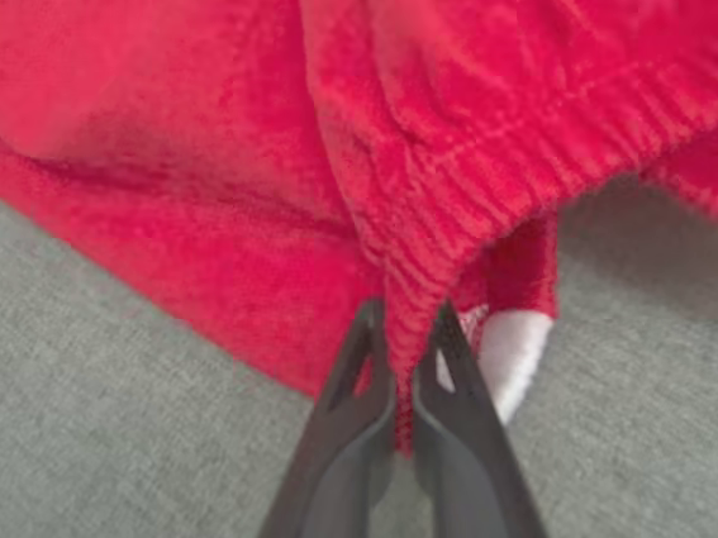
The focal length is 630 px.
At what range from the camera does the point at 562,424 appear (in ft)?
0.35

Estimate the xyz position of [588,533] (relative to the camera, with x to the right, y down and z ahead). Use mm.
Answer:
(38, 44, 103)

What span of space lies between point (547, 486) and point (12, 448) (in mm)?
101

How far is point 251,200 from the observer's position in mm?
121

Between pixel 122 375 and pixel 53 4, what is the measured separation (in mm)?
81

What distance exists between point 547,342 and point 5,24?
13.1 centimetres

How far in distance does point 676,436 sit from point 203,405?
0.09m

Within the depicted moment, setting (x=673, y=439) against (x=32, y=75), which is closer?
(x=673, y=439)

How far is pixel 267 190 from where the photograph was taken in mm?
118

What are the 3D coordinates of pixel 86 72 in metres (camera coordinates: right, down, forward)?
(-0.055, -0.040, 0.128)

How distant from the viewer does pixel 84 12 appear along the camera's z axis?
0.437 feet

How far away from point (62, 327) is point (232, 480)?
0.156ft

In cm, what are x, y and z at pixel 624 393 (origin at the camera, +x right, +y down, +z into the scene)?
(4.7, 2.2, 10.8)

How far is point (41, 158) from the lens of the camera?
0.423 feet

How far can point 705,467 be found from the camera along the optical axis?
10.3 cm

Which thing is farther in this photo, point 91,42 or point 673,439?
point 91,42

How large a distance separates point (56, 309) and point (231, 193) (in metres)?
0.04

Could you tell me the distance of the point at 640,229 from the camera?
115 mm

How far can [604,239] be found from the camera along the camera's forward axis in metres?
0.12

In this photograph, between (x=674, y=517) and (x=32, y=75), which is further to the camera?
(x=32, y=75)

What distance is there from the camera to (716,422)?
10.5 cm
